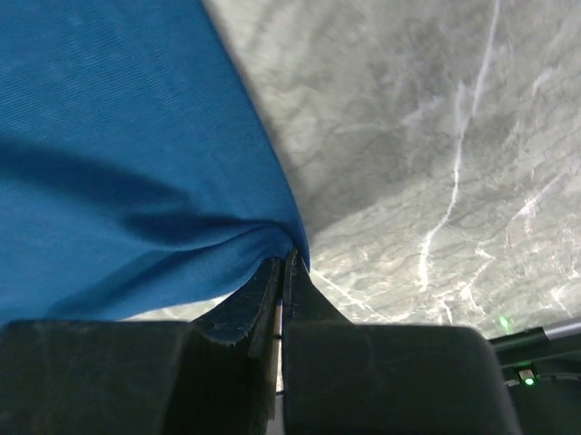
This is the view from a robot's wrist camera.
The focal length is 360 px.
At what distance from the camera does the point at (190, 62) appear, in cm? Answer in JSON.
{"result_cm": 10.0}
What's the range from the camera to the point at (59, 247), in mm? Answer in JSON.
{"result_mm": 152}
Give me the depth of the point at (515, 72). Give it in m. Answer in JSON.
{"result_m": 0.102}
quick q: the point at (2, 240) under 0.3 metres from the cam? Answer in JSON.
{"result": true}
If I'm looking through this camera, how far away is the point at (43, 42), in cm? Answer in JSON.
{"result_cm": 9.5}
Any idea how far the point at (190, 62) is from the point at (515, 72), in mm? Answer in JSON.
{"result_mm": 93}
